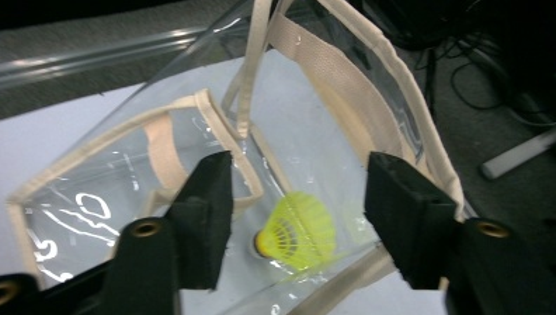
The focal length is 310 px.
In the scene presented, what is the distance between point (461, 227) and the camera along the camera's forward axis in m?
0.068

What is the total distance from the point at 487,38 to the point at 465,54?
19.5 cm

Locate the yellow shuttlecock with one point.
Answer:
(299, 234)

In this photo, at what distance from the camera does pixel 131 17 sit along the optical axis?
3.782 ft

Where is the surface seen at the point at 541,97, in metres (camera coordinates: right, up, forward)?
(1.238, 0.281, 1.440)

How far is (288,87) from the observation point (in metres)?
0.399

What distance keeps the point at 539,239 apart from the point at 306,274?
50.11 inches

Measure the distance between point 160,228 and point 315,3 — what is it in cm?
21.0

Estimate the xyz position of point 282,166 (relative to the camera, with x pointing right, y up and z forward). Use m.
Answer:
(0.005, -0.010, 0.348)

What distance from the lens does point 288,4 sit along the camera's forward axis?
21.7 centimetres

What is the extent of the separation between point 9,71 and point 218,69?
40.50 inches

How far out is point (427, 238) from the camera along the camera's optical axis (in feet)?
0.237

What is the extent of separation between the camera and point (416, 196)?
0.242 feet

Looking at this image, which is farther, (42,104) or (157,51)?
(157,51)

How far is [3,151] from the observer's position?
29.6cm

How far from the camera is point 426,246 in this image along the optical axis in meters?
0.073

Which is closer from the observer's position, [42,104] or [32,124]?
[32,124]
